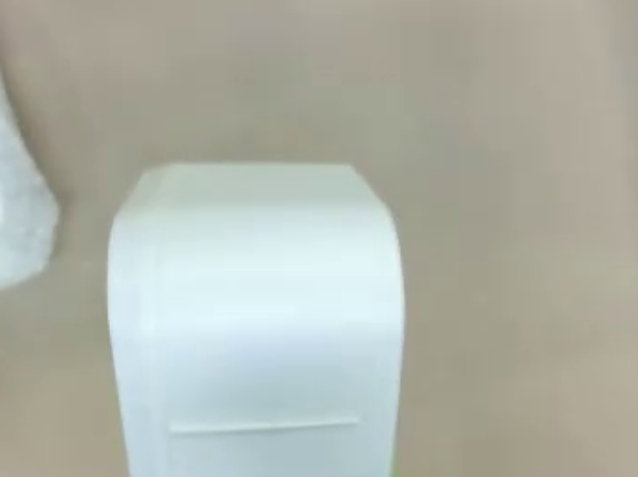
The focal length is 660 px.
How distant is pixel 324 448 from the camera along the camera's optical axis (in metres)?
0.098

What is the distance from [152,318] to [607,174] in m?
0.281

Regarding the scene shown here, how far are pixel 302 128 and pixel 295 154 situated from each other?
12 millimetres

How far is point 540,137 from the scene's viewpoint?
304 mm

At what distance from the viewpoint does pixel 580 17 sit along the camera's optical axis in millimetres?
294

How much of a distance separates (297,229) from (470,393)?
0.847 feet

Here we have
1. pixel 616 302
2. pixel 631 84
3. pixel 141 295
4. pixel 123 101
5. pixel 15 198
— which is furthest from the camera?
pixel 616 302

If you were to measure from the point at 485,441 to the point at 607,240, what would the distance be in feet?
0.400

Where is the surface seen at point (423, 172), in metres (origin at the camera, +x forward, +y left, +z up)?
(0.302, -0.048, 0.030)

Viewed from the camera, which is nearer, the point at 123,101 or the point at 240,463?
the point at 240,463

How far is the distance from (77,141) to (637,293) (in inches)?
11.35

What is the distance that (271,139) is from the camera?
29.2cm

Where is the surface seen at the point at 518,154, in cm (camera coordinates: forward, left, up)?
(30.5, -9.4, 4.1)

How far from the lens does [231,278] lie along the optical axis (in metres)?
0.092

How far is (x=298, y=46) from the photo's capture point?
0.284 meters

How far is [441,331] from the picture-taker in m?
0.319

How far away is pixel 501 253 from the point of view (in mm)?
314

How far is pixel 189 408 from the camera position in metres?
0.094

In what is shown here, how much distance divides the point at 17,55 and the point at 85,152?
55 mm

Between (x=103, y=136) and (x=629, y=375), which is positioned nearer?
(x=103, y=136)

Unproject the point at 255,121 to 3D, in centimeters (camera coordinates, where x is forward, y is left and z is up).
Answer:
(28.9, 2.7, 5.2)

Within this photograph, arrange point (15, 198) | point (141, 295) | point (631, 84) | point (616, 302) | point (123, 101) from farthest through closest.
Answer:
point (616, 302) > point (631, 84) > point (123, 101) > point (15, 198) > point (141, 295)

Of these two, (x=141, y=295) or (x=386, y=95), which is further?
(x=386, y=95)
